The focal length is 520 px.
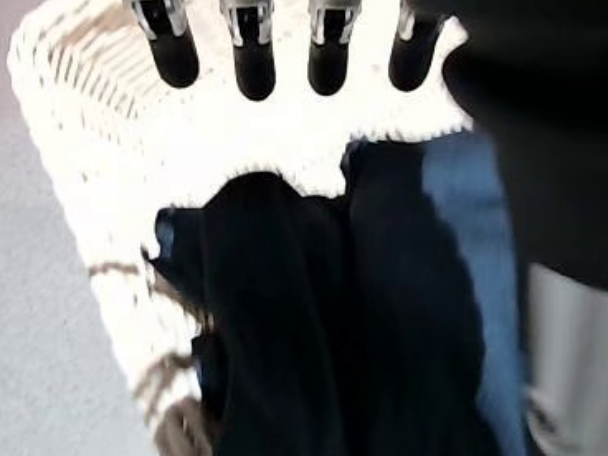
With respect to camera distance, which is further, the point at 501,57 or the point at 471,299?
the point at 471,299

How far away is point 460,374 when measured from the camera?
146 millimetres

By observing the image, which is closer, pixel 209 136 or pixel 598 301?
pixel 598 301

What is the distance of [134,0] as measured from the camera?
0.376 feet

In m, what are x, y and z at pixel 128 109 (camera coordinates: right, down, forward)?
(-0.102, -0.069, 0.292)

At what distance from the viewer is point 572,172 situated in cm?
6.4

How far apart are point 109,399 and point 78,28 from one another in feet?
1.510

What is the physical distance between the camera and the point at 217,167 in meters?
0.286

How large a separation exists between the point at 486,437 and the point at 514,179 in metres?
0.095

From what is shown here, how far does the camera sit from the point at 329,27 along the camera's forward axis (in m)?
0.159

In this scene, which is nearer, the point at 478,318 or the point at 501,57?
the point at 501,57

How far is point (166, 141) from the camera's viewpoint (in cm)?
29.4

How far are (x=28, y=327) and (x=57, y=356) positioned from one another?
0.058 meters

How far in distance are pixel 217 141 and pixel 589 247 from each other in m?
0.250

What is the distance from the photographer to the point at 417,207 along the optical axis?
164 millimetres

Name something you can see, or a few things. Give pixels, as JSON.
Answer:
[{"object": "blue garment", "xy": [465, 298]}]

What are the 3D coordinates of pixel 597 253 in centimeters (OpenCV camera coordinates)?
(3.7, 0.3, 7.0)

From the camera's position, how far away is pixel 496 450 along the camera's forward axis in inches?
5.47
